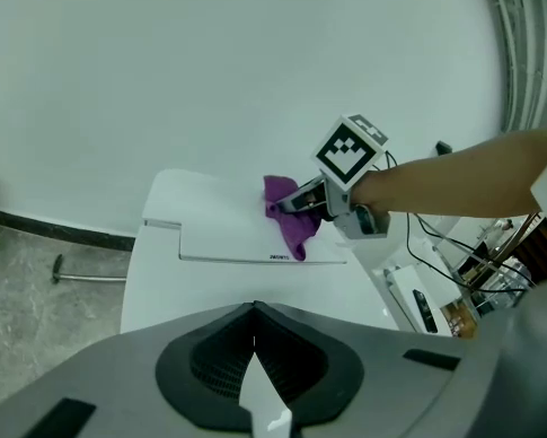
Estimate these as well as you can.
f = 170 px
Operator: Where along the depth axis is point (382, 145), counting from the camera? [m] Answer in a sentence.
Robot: It's 0.162 m away.
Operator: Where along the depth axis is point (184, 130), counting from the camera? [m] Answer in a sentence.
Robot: It's 0.400 m away.
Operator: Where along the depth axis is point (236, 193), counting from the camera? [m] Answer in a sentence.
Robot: It's 0.315 m away.
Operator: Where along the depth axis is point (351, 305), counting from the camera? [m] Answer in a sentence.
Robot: It's 0.253 m away.
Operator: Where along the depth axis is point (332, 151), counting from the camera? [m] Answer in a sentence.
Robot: It's 0.189 m away.
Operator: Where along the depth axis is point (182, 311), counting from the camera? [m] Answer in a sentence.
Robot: It's 0.133 m away.
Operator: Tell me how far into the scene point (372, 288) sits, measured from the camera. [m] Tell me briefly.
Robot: Close to 0.313 m.
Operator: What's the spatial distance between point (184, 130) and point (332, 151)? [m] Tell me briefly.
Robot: Looks like 0.412 m.
